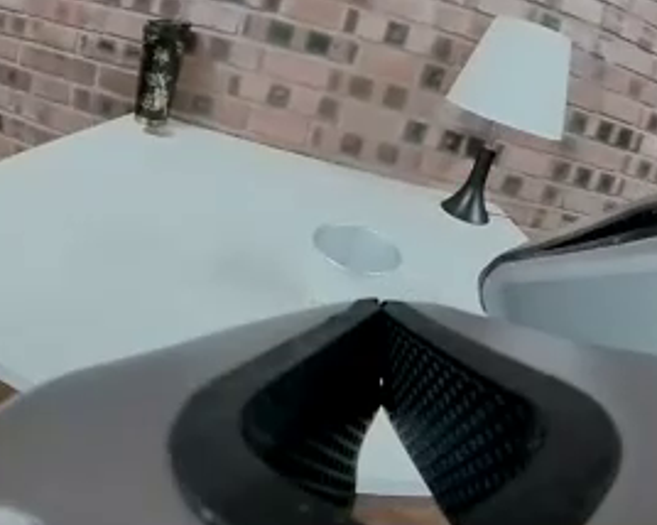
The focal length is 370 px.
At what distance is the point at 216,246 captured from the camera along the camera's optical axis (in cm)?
41.8

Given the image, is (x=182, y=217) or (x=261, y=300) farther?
(x=182, y=217)

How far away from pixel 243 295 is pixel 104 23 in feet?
2.293

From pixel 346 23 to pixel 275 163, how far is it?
30.7 centimetres

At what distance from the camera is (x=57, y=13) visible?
2.009 feet

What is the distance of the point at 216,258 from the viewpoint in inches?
15.86

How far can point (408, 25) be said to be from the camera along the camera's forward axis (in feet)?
1.953

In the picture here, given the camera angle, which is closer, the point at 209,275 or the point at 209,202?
the point at 209,275

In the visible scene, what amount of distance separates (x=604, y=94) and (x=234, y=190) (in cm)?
81.0

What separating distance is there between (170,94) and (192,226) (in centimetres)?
36.2

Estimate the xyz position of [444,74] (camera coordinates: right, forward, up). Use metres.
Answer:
(0.232, 0.643, 0.364)

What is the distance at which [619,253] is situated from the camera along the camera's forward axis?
83mm

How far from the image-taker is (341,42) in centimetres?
62.2

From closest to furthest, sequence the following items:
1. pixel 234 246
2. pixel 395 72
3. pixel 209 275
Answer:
pixel 209 275, pixel 234 246, pixel 395 72

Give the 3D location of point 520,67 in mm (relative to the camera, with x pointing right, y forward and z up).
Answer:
(301, 467, 287)

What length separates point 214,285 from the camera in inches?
14.45

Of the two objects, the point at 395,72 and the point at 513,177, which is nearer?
the point at 395,72

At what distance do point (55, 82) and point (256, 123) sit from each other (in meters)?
0.502

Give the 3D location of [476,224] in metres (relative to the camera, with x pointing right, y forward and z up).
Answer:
(0.274, 0.661, 0.060)

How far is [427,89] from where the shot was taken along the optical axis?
26.04 inches

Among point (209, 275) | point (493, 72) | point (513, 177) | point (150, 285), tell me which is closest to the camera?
point (150, 285)

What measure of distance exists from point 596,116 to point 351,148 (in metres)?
0.577

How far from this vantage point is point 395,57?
0.631 metres
